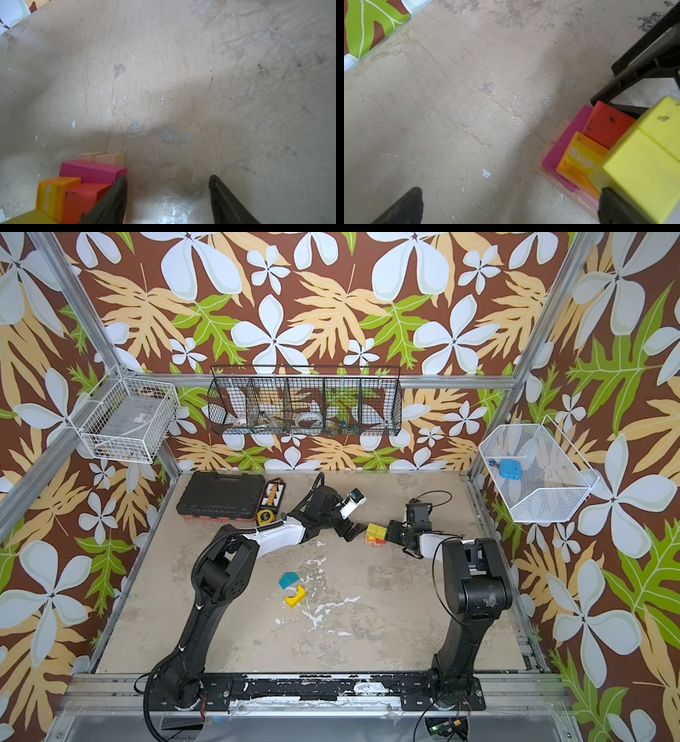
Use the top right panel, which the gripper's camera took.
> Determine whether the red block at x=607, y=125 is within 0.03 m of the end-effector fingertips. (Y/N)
N
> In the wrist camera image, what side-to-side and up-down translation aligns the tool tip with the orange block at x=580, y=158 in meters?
You'd go 0.047 m to the right and 0.001 m up.
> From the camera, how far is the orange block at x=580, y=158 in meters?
About 0.118 m from the camera.
